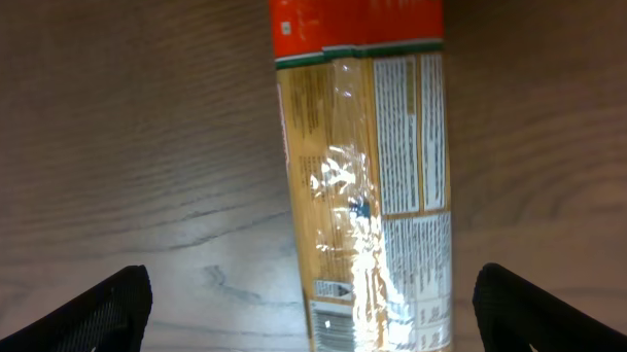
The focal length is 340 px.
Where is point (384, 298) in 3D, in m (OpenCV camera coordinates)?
(0.038, 0.066, 0.179)

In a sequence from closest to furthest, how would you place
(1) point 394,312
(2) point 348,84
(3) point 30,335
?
(3) point 30,335
(2) point 348,84
(1) point 394,312

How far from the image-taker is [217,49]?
0.603 feet

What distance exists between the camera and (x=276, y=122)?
7.57 inches

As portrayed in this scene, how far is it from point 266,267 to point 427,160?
0.396 ft

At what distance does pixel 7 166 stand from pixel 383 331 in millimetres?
246

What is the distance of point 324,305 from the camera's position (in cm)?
19.2

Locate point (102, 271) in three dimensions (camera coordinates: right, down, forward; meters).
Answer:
(-0.139, 0.063, 0.220)

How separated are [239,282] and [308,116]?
0.397ft

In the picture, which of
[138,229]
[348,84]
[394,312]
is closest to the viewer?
[348,84]

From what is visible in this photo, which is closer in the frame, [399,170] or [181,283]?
[399,170]

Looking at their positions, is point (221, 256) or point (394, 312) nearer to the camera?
point (394, 312)

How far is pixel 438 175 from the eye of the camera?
0.162m

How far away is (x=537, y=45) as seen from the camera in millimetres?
177

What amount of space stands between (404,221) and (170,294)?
16.1cm

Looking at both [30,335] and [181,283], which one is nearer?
[30,335]

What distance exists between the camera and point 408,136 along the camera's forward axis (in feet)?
0.514

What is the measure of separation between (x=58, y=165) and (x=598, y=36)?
0.317m

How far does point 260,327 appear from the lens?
22.5cm

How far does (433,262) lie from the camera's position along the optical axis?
17.3 centimetres

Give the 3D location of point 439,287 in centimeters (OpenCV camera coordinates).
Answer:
(6.7, 5.9, 17.7)

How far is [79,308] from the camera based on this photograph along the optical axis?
72mm

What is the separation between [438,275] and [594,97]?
5.20 inches
